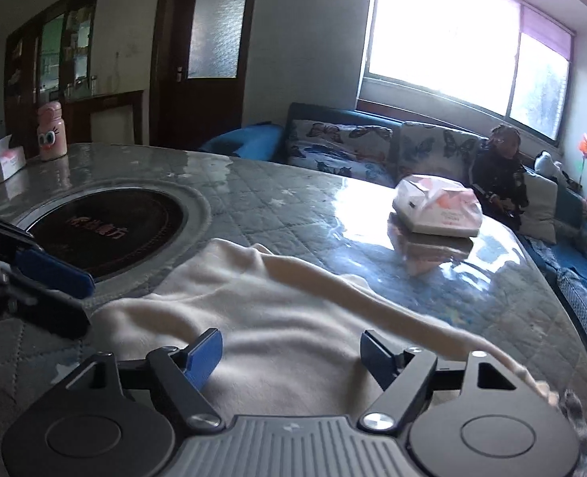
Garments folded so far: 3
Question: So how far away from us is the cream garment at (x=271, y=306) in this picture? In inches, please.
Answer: 7.4

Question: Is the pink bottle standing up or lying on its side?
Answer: standing up

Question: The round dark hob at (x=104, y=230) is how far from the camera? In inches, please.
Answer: 11.6

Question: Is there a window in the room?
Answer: Yes, there is a large bright window at the upper right.

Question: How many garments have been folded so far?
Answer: 3 garments

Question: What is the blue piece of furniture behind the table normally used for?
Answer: It is a sofa, used for sitting or lounging on.

